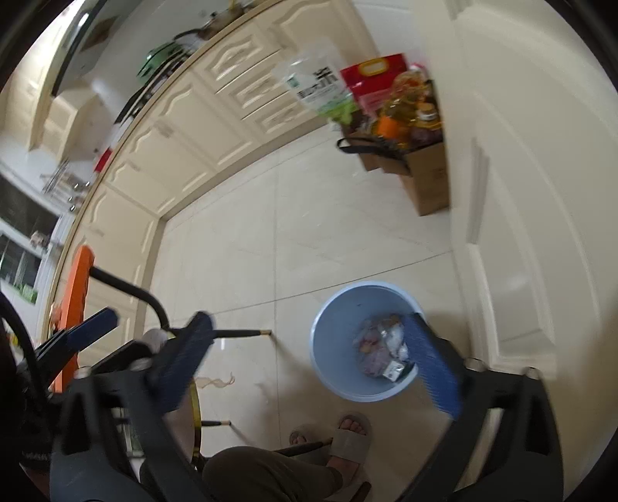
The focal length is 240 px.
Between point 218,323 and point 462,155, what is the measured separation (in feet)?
3.515

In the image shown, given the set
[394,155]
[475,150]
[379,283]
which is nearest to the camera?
[475,150]

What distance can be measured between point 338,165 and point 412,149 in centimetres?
54.8

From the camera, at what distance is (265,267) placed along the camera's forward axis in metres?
1.002

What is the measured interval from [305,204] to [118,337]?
1.508 metres

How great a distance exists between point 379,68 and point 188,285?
1387 mm

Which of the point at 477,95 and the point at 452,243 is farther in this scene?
the point at 452,243

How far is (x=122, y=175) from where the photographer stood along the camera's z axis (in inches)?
51.32

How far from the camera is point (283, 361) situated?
0.772 metres

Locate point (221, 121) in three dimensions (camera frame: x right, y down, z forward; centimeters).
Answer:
(-47.0, -71.4, 113.4)

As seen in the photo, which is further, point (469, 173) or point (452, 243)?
point (452, 243)

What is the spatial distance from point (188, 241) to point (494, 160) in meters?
1.611

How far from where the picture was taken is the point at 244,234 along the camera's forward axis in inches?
45.78

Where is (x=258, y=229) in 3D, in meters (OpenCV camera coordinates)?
(-0.229, -0.095, 1.123)

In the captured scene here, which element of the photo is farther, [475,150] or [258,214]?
[258,214]

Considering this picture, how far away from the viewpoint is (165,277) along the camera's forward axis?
143.0 centimetres

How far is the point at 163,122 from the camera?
1.058m

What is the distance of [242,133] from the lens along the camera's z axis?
4.003 ft

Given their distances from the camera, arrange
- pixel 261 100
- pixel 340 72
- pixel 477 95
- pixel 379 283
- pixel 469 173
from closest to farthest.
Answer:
pixel 477 95, pixel 469 173, pixel 379 283, pixel 340 72, pixel 261 100

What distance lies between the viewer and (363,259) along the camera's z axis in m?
0.797

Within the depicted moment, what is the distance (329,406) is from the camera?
0.625m

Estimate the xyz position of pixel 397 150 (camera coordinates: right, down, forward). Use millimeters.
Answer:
(239, -259, 553)

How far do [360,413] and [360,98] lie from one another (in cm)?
102.1
